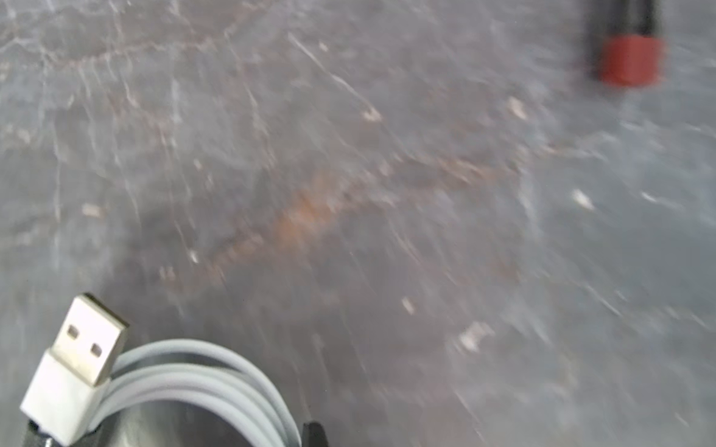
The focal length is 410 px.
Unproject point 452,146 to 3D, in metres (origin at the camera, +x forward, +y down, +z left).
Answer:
(0.119, -0.020, -0.024)

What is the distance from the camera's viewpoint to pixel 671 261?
13.6 centimetres

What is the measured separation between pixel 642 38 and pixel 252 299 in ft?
0.393

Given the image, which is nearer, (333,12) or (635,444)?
(333,12)

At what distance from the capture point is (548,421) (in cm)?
12.6

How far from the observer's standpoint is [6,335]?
0.087 m

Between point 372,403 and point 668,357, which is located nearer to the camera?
point 372,403

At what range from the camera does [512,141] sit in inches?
4.86

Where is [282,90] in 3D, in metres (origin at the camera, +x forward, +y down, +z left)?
(0.107, -0.033, 0.021)

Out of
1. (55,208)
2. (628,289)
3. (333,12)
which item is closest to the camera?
(55,208)

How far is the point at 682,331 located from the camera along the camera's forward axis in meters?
0.137

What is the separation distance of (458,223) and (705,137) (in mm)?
77

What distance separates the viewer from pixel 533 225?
125 millimetres

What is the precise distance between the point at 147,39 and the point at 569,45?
11.5 centimetres

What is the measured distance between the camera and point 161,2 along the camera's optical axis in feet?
0.323

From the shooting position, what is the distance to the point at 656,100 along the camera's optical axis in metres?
0.135

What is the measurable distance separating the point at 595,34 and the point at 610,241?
0.054 m

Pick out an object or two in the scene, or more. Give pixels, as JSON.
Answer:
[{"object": "coiled white cable", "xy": [186, 375]}]
